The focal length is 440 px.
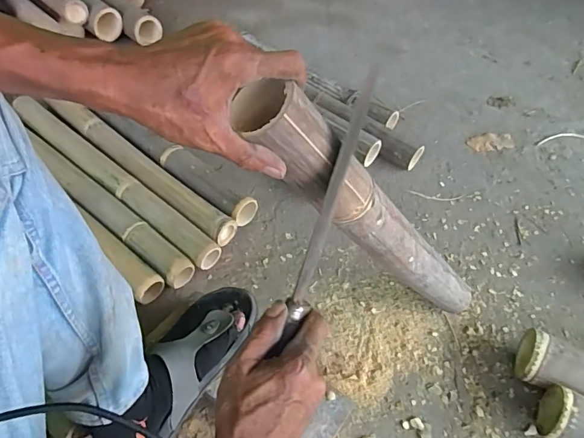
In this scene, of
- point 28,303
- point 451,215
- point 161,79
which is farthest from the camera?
point 451,215

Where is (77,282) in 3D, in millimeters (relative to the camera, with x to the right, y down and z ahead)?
(-235, 69, 482)

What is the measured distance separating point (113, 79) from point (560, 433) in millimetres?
736

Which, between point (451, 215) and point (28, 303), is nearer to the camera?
point (28, 303)

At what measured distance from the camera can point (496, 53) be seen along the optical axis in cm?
145.8

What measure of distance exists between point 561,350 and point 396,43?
1.093m

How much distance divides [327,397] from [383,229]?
0.307 meters

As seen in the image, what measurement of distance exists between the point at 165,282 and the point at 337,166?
52.5 cm

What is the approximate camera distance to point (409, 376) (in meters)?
0.749

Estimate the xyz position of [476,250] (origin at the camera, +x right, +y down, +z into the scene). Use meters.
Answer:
(0.389, 0.065, 0.926)

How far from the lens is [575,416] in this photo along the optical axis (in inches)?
24.97

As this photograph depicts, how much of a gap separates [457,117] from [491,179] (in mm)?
228

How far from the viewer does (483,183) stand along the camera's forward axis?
3.450 ft

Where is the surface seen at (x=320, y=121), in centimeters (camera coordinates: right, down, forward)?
(2.3, -8.0, 36.1)

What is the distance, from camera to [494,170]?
3.550 ft

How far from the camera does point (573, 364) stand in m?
0.695

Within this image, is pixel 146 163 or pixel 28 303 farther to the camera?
pixel 146 163

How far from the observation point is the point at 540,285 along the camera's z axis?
0.881 m

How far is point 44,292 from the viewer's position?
424 mm

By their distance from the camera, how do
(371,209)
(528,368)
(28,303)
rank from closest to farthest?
(28,303) → (371,209) → (528,368)

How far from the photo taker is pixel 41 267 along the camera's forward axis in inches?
16.34

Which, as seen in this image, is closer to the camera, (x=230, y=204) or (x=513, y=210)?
(x=230, y=204)

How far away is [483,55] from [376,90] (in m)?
0.445
